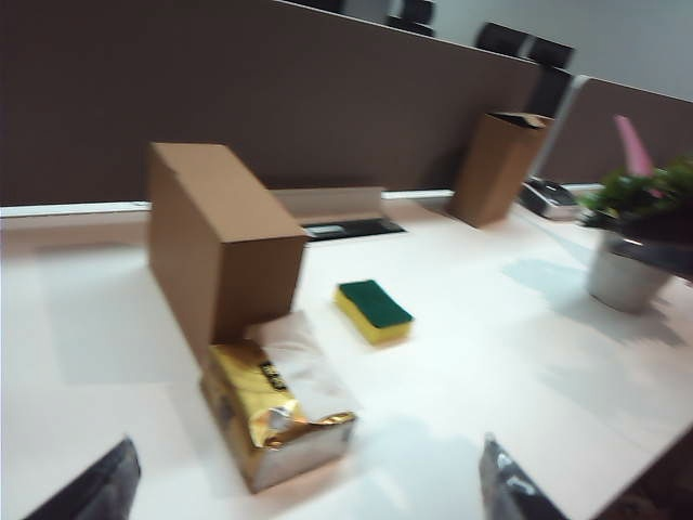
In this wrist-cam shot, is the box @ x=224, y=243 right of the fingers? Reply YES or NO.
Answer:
NO
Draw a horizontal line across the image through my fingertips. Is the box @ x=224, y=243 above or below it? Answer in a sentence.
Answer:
The box @ x=224, y=243 appears above the fingertips in the image.
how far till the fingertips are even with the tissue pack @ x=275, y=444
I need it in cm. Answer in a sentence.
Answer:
The forward offset of the tissue pack @ x=275, y=444 from the gripper's fingertips along the gripper's pointing direction is 22.1 centimetres.
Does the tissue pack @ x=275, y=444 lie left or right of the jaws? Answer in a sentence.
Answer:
With respect to the fingers, the tissue pack @ x=275, y=444 is located on the left.
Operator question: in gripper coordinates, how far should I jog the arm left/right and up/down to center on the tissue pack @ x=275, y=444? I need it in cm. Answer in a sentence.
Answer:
To line the gripper up with the tissue pack @ x=275, y=444 in its own frame, it should move 6.0 centimetres to the left and 25.4 centimetres down.
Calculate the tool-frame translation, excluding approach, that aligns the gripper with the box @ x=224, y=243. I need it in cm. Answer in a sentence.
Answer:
The alignment correction needed for the box @ x=224, y=243 in gripper coordinates is 11.1 centimetres to the left and 11.9 centimetres down.
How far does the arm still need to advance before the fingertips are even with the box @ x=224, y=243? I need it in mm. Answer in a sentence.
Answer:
The gripper's remaining advance to be level with the box @ x=224, y=243 is 326 millimetres.
